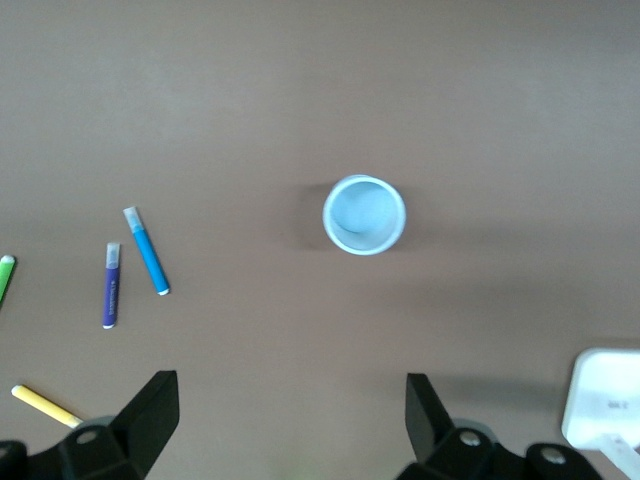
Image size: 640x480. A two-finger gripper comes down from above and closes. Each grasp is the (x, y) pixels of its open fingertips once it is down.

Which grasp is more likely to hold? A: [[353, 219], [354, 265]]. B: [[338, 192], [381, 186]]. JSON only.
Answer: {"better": "A", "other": "too_narrow"}

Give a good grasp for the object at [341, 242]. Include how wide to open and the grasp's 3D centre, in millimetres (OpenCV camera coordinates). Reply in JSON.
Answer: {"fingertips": [[322, 194], [397, 184]], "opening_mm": 90, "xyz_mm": [44, -62, 461]}

